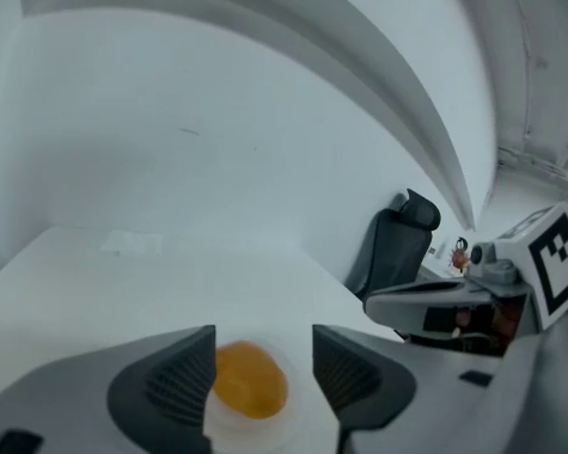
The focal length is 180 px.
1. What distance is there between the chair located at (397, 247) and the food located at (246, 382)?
roughly 39.6 in
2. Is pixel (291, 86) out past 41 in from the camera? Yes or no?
no
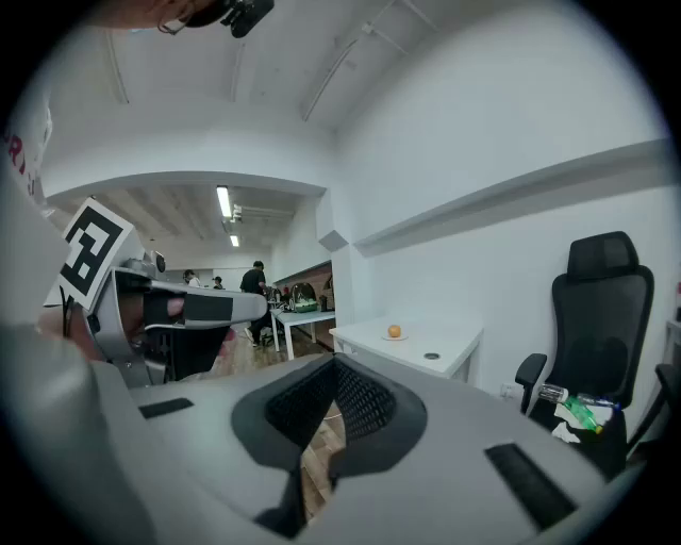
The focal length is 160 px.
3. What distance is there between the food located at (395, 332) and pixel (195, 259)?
roughly 257.3 in
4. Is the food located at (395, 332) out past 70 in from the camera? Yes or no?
no
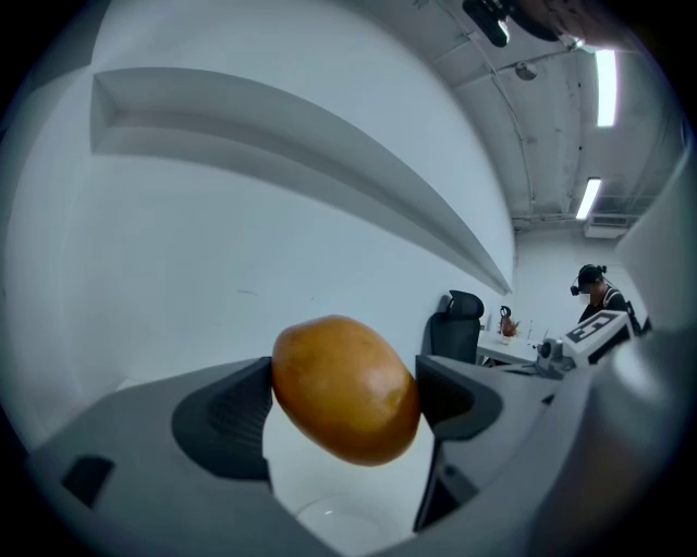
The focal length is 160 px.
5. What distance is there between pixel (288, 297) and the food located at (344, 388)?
roughly 15.9 in
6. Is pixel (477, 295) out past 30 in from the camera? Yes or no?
yes
